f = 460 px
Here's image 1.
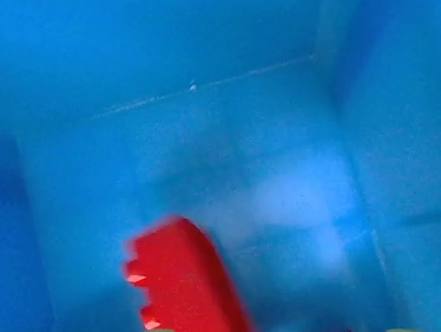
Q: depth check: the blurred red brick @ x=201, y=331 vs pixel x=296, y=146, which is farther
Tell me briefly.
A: It's pixel x=296, y=146.
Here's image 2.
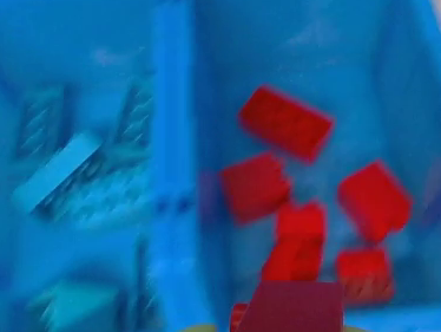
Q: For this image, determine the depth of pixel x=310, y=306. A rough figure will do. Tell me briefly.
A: 8 cm from the camera.
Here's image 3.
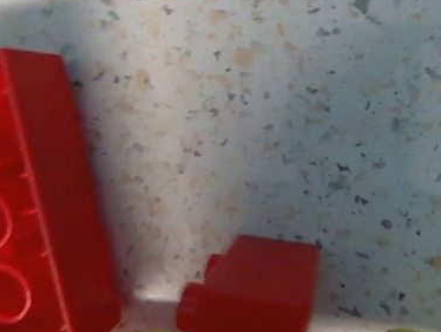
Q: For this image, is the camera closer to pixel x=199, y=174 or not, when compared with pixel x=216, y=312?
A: no
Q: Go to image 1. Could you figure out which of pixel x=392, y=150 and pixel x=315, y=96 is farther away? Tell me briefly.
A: Pixel x=315, y=96.
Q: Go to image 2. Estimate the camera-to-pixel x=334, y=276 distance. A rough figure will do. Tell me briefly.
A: 30 cm, roughly.
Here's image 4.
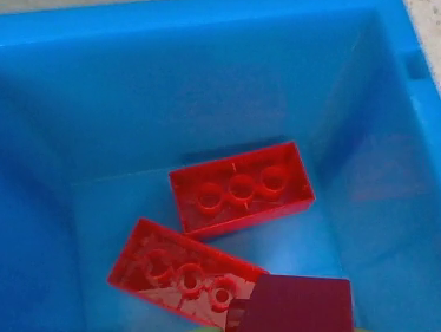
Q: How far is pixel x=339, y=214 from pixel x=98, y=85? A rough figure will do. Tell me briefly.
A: I get 12 cm.
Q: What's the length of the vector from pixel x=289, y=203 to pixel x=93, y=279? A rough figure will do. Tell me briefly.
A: It comes to 10 cm.
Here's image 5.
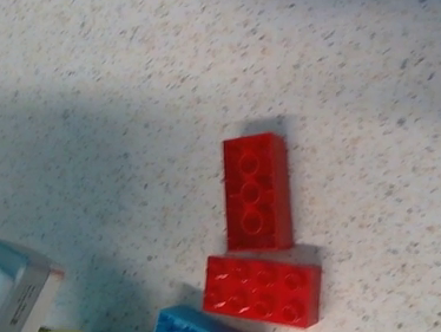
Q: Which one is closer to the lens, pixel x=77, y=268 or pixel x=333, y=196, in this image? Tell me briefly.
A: The nearer one is pixel x=333, y=196.
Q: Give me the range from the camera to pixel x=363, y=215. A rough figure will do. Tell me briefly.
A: About 24 cm from the camera.
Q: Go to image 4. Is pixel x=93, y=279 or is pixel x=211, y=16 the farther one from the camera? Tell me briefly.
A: That would be pixel x=93, y=279.
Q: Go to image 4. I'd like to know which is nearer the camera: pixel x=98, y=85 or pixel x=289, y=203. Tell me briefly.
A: Pixel x=98, y=85 is nearer.
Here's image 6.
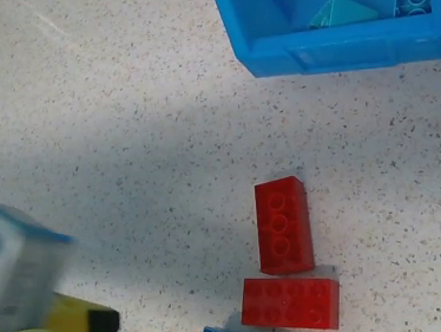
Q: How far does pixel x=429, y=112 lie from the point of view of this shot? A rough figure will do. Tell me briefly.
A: 31 cm from the camera.
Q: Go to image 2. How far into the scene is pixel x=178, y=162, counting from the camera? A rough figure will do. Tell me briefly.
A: About 23 cm from the camera.
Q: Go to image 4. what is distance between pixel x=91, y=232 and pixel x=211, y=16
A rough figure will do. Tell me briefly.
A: The distance is about 13 cm.
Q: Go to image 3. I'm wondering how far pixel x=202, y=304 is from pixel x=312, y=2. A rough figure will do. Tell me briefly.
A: Just about 6 cm.
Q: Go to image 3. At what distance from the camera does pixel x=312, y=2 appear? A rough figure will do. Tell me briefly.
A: It's roughly 10 cm from the lens.
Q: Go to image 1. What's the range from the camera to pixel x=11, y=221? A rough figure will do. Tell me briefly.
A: The camera is 17 cm from pixel x=11, y=221.
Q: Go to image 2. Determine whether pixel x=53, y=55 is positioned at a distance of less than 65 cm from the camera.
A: yes
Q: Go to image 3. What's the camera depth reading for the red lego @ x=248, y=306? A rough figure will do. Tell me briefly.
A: About 8 cm.
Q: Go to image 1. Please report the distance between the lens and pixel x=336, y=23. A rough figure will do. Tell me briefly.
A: I'd say 14 cm.
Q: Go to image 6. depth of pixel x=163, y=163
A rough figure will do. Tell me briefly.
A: 42 cm from the camera.
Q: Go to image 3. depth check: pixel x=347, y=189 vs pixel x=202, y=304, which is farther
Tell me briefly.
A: Pixel x=347, y=189 lies farther out.
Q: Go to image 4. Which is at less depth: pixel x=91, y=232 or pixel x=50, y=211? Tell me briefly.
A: That would be pixel x=50, y=211.
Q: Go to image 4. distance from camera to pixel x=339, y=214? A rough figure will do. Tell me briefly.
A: Roughly 22 cm from the viewpoint.
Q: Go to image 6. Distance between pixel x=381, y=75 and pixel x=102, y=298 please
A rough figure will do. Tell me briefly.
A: roughly 30 cm
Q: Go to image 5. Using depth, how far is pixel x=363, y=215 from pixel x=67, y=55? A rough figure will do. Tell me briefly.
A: Close to 27 cm.
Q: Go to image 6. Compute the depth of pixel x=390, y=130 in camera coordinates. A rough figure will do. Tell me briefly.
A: Somewhere near 32 cm.
